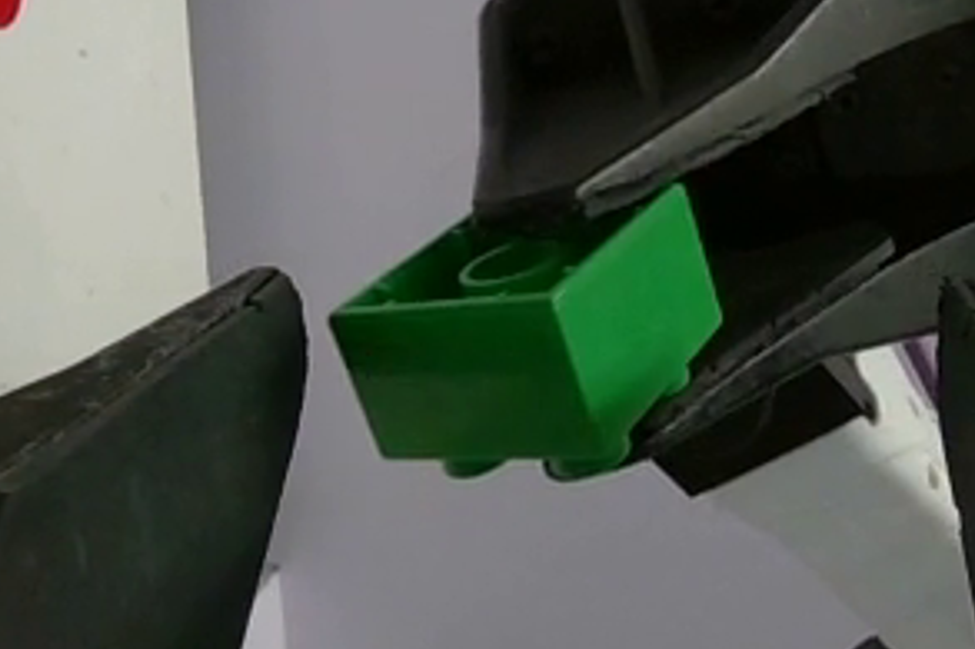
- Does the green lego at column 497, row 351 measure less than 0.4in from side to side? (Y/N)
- N.
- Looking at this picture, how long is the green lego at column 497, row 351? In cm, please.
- Around 4.5cm.
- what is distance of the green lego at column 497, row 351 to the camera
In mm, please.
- Around 139mm.
